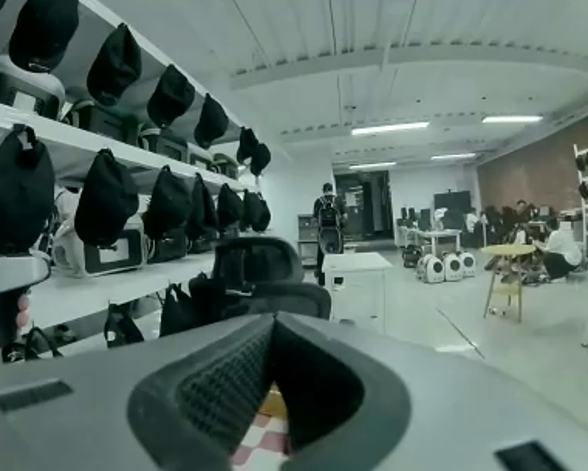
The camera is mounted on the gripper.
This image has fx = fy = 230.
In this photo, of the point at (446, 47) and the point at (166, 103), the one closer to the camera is the point at (166, 103).
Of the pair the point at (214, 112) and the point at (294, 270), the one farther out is the point at (214, 112).
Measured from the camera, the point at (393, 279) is 157.4 inches away.
